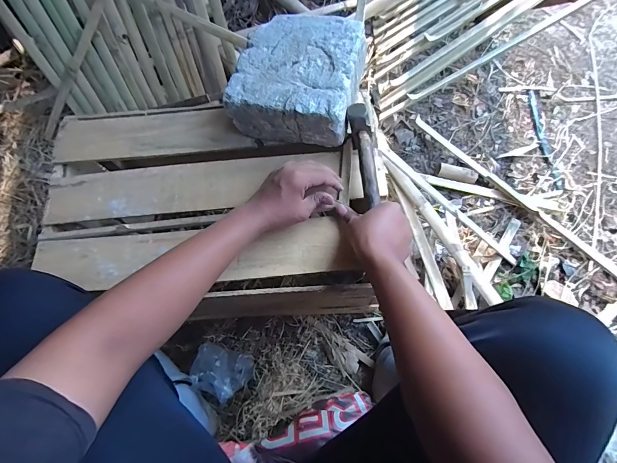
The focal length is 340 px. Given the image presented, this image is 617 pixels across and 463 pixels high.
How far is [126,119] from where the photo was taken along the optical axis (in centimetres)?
65.0

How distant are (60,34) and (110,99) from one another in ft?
0.551

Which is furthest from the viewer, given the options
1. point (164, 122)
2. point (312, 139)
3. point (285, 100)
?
point (164, 122)

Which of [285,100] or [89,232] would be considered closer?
[285,100]

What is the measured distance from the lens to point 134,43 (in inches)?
33.75

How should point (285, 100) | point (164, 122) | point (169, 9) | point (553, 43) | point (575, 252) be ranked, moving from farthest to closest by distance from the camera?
point (553, 43) → point (575, 252) → point (169, 9) → point (164, 122) → point (285, 100)

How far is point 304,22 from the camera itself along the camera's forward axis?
56.5cm

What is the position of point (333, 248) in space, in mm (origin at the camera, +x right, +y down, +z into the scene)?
(40, 26, 536)

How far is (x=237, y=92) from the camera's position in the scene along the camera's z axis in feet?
1.744

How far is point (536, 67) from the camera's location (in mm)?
1006

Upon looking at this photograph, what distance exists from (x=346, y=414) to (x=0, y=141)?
117.0cm

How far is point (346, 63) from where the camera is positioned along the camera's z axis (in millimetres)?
524

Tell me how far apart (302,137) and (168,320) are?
0.350m

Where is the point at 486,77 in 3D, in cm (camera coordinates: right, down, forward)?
(52.0, -44.9, 99.5)

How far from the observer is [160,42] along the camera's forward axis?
86.7 centimetres

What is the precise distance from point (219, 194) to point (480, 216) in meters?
0.687

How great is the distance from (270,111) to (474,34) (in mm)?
575

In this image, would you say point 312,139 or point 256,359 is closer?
point 312,139

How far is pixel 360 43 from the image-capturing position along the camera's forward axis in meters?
0.543

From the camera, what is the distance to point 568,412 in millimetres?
320

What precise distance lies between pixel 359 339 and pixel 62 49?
3.355 ft

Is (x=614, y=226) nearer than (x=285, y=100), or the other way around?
(x=285, y=100)

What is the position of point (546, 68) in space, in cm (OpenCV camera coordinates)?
(70.5, -48.2, 100.8)
